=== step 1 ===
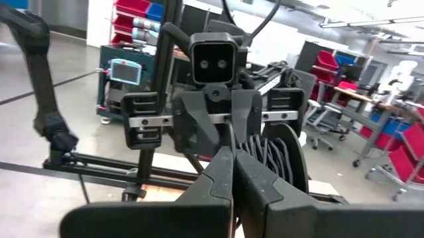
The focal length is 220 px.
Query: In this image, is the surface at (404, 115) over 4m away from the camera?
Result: No.
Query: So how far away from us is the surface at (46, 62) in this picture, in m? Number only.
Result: 0.49
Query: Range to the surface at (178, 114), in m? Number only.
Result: 0.19
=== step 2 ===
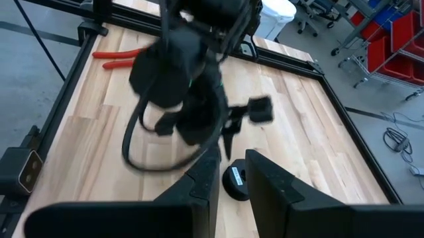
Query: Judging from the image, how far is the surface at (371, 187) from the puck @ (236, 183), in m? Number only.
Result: 0.40
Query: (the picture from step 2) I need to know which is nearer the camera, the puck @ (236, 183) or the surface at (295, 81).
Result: puck @ (236, 183)
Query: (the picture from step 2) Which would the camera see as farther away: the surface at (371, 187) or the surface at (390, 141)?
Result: surface at (390, 141)
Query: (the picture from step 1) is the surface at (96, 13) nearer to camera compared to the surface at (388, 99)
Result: No.
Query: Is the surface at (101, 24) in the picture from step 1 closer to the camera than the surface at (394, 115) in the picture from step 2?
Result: No.
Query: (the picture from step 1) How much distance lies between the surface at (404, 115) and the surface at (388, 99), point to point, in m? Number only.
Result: 0.28
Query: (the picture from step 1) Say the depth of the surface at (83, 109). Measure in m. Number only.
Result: 2.65
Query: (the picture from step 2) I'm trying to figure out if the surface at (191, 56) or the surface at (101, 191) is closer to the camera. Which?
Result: surface at (191, 56)
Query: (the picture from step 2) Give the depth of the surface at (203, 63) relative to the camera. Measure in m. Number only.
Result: 0.24
